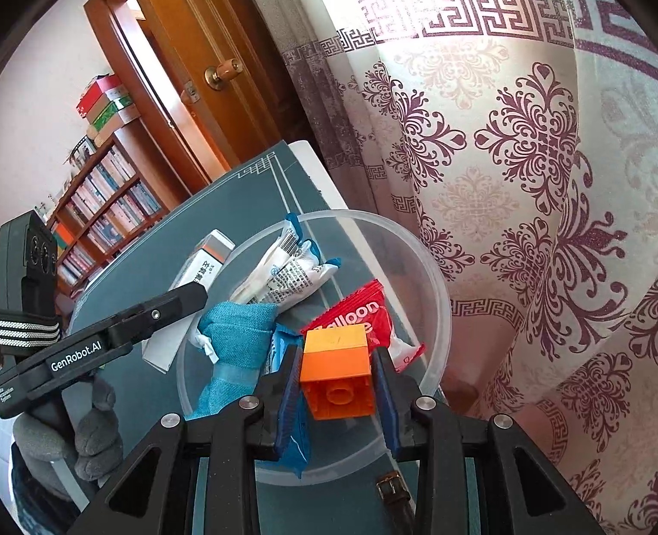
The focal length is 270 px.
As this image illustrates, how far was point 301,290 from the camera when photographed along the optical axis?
0.204 meters

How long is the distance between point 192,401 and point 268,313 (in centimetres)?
10.3

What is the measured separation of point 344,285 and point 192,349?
0.150 m

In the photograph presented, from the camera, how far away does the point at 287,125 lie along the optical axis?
781 millimetres

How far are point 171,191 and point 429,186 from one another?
54.10 inches

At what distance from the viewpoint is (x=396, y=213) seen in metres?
0.636

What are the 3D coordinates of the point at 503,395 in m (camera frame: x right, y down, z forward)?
(0.154, 0.111, 0.176)

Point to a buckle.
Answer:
(393, 491)

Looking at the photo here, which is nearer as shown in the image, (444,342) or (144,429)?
(444,342)

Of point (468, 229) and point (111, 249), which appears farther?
point (111, 249)

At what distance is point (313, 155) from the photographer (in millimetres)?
431

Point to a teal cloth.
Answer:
(236, 336)

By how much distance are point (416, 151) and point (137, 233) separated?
1604 mm

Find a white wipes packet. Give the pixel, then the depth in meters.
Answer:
(287, 272), 0.202 meters

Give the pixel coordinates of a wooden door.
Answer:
(214, 78)

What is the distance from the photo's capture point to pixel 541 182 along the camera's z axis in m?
0.181

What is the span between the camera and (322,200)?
322 millimetres

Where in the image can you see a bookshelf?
(102,198)

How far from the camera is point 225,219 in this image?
391 mm

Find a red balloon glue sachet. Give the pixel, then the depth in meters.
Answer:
(369, 310), 0.156 meters

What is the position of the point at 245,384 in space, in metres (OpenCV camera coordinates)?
(-0.054, 0.074, 0.151)

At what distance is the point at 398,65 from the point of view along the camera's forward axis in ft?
0.554

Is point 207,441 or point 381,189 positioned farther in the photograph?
point 381,189
